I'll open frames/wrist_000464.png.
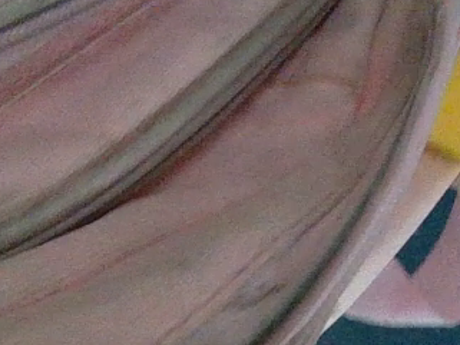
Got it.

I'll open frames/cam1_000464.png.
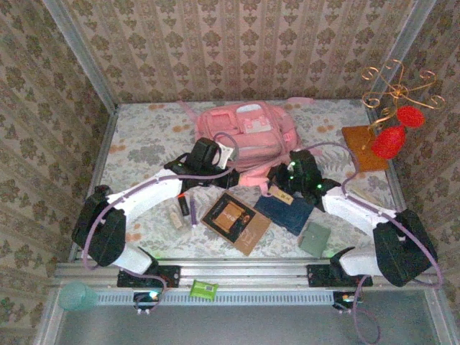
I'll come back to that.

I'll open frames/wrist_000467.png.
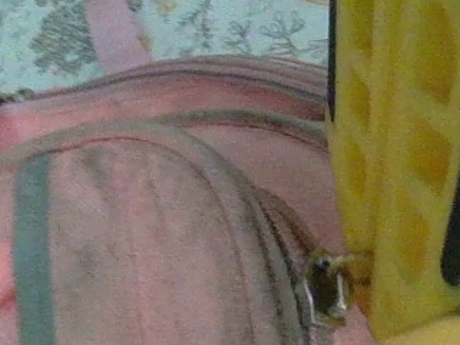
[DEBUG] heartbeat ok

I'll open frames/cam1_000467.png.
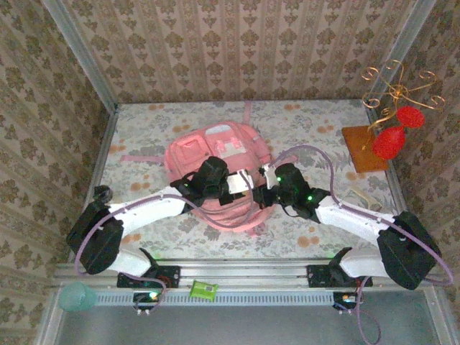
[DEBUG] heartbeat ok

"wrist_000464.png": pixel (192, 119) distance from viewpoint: 14.8 centimetres
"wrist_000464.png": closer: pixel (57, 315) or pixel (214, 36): Pixel (57, 315)
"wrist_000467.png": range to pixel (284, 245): 9.8 centimetres
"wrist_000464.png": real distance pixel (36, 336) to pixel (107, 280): 1.8 centimetres
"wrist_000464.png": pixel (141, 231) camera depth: 12.5 centimetres
